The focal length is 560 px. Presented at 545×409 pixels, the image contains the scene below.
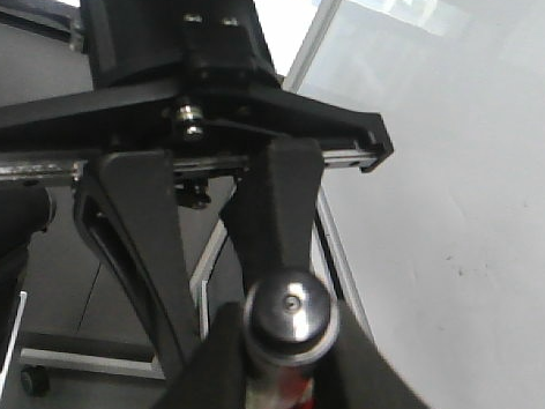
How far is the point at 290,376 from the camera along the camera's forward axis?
0.09 m

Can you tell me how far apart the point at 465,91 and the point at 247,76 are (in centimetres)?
33.7

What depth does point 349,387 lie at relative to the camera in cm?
8.1

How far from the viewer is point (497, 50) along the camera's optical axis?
1.439ft

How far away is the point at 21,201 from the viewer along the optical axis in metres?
0.40

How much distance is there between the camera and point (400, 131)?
0.54 metres

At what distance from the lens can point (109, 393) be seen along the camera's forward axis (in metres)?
1.25

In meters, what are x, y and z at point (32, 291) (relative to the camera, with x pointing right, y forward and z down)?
(-0.456, 1.103, 0.166)

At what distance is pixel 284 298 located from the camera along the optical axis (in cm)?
9.2

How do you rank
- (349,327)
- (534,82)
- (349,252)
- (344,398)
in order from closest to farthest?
(344,398), (349,327), (534,82), (349,252)

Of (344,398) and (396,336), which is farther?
(396,336)

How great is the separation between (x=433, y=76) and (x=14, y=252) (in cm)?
37.8

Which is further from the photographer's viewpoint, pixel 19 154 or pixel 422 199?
pixel 422 199

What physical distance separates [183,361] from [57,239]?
3.100 ft

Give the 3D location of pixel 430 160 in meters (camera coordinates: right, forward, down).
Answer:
(0.137, 0.486, -0.039)

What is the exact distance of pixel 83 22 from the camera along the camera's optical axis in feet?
0.63

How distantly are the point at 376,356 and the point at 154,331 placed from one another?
0.288ft

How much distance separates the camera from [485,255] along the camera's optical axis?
0.40 m

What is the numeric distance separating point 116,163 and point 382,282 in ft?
1.30

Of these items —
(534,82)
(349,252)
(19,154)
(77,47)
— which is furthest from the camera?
(349,252)

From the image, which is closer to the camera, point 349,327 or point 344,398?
point 344,398

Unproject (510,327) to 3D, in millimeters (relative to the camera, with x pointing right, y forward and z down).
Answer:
(154, 366, 79)

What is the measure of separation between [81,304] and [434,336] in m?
0.87
